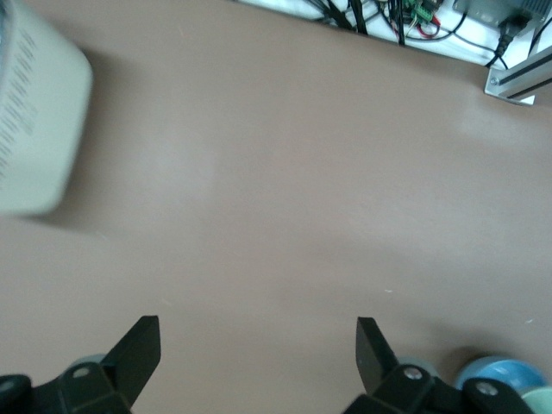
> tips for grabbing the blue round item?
Pinch it gently by the rim.
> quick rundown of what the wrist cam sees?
Mostly a bare beige surface with two black gripper fingers at the bottom. A white rounded appliance-like object sits at the left, with blue and pale green round items at the lower right. Cables, some electronics and a metal bar are along the top right.
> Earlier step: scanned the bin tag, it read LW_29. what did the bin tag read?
LW_29
> Given pixel (427, 133) and the point at pixel (34, 121), return the one closer to the camera.
The point at pixel (34, 121)
> Distance between pixel (195, 266) and the point at pixel (34, 121) please
27.2 centimeters
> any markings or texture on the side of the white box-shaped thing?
It has rows of short, slot-like marks on its side.
